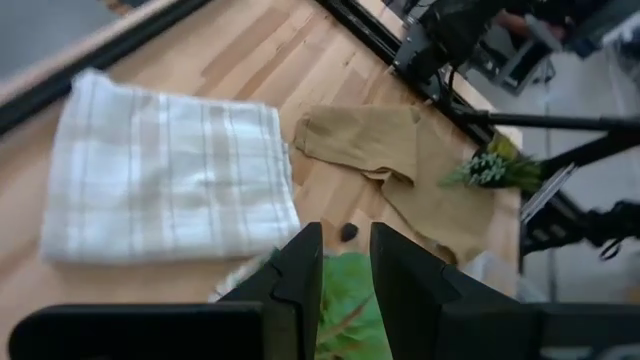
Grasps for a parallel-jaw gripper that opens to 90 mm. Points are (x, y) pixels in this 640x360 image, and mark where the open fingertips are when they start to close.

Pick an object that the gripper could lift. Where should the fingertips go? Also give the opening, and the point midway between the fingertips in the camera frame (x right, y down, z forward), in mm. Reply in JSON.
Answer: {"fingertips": [[486, 229], [489, 278]], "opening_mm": 90, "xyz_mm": [281, 118, 545]}

